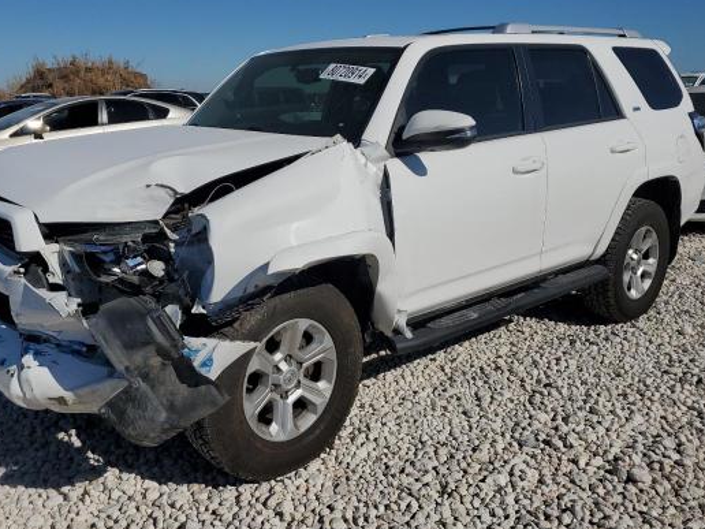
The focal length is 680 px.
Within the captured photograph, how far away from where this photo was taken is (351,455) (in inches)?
130

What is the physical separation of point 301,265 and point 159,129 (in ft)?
5.87

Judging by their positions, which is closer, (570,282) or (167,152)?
(167,152)

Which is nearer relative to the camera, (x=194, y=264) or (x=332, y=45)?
(x=194, y=264)

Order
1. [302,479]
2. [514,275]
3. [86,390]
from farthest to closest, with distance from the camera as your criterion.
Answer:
[514,275] > [302,479] > [86,390]

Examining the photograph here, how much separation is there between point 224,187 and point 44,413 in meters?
1.73

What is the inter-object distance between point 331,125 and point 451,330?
1.22 metres

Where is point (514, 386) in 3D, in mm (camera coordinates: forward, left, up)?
(4050, -942, -707)

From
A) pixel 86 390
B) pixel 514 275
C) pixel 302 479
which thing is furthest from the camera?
pixel 514 275

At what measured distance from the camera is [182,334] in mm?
2713

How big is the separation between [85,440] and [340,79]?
231cm

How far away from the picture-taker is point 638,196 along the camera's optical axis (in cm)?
499

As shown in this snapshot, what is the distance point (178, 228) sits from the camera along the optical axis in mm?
2880

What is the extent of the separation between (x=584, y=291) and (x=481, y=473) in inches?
84.3

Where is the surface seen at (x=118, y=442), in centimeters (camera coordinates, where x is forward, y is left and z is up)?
(345, 118, -89)

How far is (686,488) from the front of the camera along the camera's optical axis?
3064mm

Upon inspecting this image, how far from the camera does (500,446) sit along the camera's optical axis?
3.41 meters

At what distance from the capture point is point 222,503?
2.96 meters

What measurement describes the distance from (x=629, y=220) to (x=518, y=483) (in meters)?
2.40

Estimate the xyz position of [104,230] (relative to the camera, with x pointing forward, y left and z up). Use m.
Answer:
(2.84, 1.04, 0.14)

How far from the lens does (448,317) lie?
3684 millimetres

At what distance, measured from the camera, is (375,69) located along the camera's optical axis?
11.9 feet

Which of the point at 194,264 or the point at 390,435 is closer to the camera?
the point at 194,264
